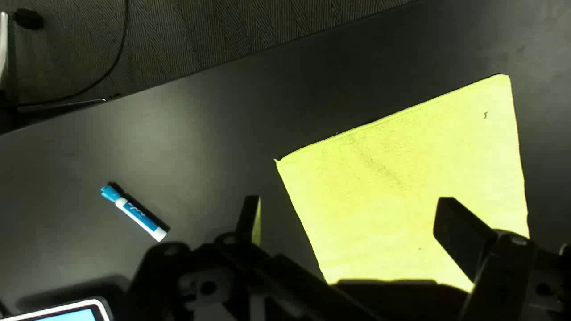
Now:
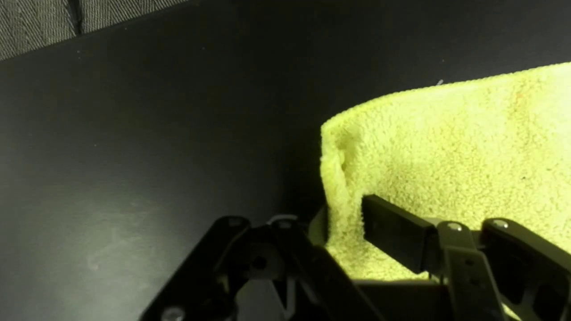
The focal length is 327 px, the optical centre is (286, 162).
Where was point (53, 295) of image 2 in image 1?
[205, 155]
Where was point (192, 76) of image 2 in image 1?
[250, 79]
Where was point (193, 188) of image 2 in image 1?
[252, 120]
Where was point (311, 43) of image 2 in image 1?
[295, 68]
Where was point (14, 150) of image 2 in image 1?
[186, 105]
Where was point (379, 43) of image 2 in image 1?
[321, 68]
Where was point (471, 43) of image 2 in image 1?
[356, 69]
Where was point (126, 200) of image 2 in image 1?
[228, 124]
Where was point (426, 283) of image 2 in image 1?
on the gripper
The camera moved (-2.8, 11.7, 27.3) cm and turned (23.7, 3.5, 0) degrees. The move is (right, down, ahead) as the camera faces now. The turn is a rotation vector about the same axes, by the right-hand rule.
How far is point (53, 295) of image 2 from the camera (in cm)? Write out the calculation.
Same point in image 1: (205, 155)
Lens distortion: small
With the camera's turn undone = (205, 155) rotated by (-23.7, -3.5, 0) degrees = (175, 299)
Shift in x = 175 - 53 = 122 px
Pixels from centre = 175 - 286 = -111 px
Depth = (focal length * move right - pixels from centre * move ahead) / shift = (327 * (-2.8) - (-111) * 27.3) / 122 = (-915.6 - (-3030.3)) / 122 = 2114.7 / 122 = 17.3 cm
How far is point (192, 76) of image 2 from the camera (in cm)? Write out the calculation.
Same point in image 1: (250, 79)
Lens distortion: small
With the camera's turn undone = (250, 79) rotated by (-23.7, -3.5, 0) degrees = (230, 216)
Shift in y = 216 - 76 = 140 px
Pixels from centre = 216 - 162 = 54 px
Depth = (focal length * move down - pixels from centre * move ahead) / shift = (327 * 11.7 - 54 * 27.3) / 140 = (3825.9 - 1474.2) / 140 = 2351.7 / 140 = 16.8 cm
